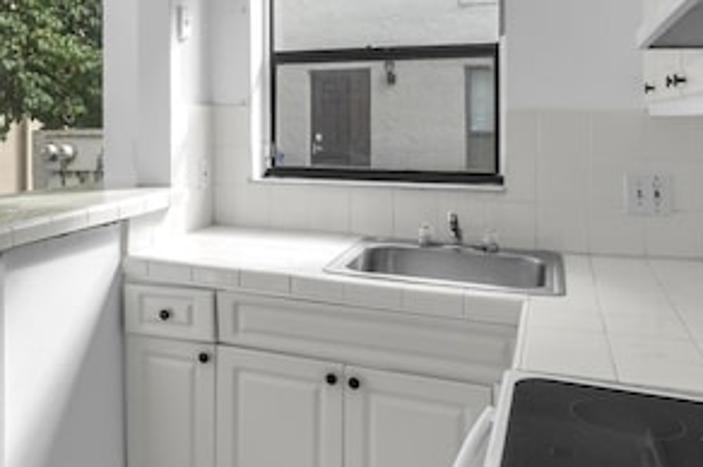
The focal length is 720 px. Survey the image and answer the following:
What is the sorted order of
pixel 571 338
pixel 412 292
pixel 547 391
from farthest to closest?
pixel 412 292, pixel 571 338, pixel 547 391

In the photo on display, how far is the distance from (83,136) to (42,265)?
1363 millimetres

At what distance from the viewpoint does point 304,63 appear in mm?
2735

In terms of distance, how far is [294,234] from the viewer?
261 centimetres

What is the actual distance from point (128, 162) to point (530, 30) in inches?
55.9

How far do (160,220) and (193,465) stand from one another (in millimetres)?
757

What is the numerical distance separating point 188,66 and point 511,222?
1.23m

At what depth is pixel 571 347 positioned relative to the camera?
1499mm

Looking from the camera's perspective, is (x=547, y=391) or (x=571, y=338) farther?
(x=571, y=338)

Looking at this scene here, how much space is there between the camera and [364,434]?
6.39 feet

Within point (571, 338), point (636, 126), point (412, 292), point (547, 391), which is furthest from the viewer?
point (636, 126)

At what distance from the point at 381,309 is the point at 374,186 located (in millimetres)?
816

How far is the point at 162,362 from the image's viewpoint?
2.09 metres

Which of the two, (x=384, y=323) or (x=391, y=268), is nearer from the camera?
(x=384, y=323)

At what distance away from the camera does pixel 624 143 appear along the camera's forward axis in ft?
7.96

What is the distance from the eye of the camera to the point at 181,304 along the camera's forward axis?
2053mm

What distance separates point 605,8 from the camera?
7.83 feet

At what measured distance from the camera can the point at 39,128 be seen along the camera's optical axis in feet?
9.89

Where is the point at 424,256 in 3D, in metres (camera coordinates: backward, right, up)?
(-2.50, 0.22, -0.07)

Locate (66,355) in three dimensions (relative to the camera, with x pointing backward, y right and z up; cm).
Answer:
(-184, -75, -32)

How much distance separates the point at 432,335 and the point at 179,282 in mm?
709

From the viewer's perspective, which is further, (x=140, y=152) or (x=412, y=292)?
(x=140, y=152)

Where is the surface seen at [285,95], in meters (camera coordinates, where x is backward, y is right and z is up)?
(-2.77, -0.26, 0.54)
